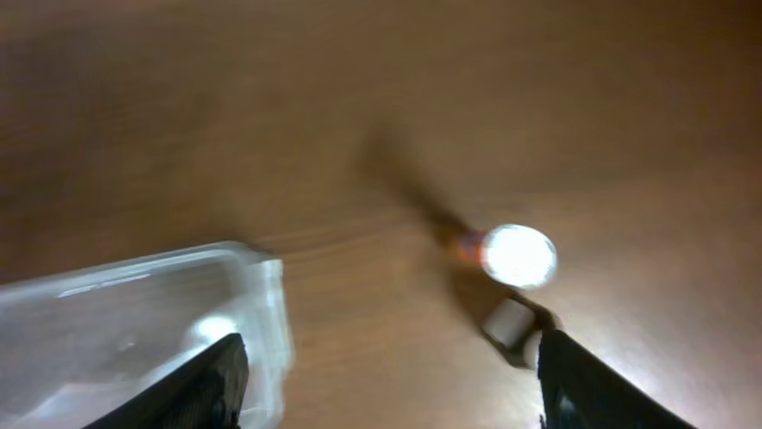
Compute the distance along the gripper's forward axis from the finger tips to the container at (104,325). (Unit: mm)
207mm

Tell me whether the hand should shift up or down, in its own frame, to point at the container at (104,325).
down

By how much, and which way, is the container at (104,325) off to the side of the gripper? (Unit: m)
0.256m left

